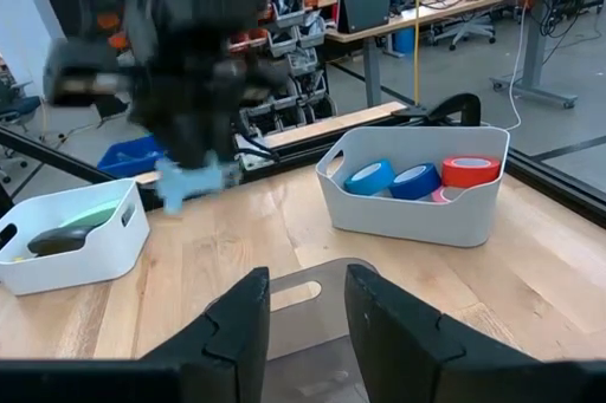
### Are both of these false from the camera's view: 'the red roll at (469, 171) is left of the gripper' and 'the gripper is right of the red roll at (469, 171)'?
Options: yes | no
yes

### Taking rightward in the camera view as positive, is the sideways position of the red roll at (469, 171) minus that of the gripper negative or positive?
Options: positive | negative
positive

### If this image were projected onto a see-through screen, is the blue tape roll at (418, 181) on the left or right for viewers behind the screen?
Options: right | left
left

